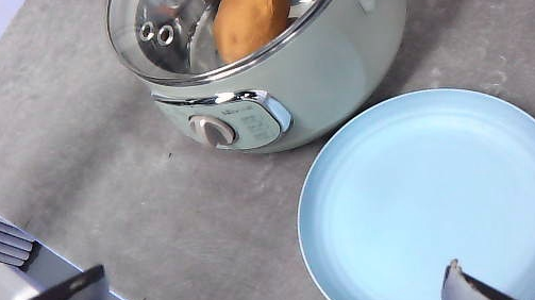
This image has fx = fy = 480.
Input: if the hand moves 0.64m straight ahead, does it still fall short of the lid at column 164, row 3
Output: No.
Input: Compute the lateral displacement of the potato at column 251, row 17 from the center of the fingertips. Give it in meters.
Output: 0.021m left.
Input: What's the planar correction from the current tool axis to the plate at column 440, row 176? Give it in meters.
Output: 0.131m right, 0.059m down.
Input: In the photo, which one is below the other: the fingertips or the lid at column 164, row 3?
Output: The fingertips.
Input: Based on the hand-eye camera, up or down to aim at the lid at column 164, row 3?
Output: Up.
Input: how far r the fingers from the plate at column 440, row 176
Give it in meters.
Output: Approx. 0.282m.
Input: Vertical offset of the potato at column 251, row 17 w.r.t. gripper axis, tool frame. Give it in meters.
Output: 0.058m up.
